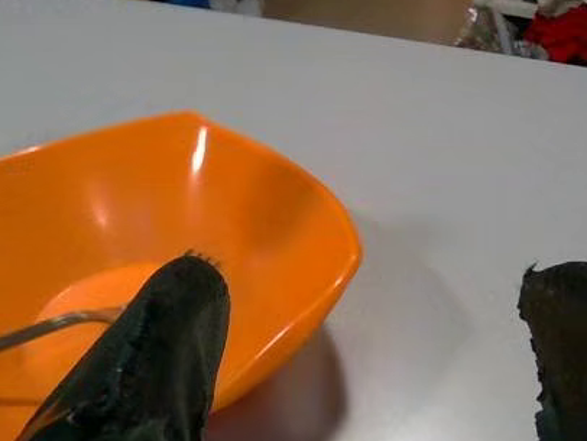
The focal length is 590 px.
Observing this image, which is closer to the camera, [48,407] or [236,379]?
[48,407]

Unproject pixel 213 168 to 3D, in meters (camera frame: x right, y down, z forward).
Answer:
(-0.039, -0.025, 0.292)

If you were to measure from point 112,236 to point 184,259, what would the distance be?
20.5cm

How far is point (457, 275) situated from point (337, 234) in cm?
8.8

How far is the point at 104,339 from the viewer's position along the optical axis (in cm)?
7.5

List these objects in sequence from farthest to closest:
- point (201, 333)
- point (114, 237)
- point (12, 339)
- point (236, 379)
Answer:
1. point (114, 237)
2. point (12, 339)
3. point (236, 379)
4. point (201, 333)

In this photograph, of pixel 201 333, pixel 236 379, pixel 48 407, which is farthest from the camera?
pixel 236 379

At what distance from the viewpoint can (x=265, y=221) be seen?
0.891 feet

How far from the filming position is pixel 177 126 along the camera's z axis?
296 millimetres

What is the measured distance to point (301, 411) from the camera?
0.230m

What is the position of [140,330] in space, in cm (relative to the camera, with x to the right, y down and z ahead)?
(-1.9, 1.4, 7.5)

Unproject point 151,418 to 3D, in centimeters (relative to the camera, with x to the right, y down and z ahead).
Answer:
(-1.6, 2.2, 6.7)

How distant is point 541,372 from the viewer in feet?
0.308

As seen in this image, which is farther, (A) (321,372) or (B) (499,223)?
(B) (499,223)

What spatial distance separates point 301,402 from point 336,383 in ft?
0.054

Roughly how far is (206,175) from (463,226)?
140 millimetres

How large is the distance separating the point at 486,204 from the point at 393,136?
94mm

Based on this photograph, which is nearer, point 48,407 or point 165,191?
point 48,407

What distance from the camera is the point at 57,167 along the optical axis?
0.287 m

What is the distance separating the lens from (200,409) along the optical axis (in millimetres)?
83

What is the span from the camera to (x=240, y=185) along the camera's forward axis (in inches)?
11.15

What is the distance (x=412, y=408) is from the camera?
0.227 metres

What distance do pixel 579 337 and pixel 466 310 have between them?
19.2 cm
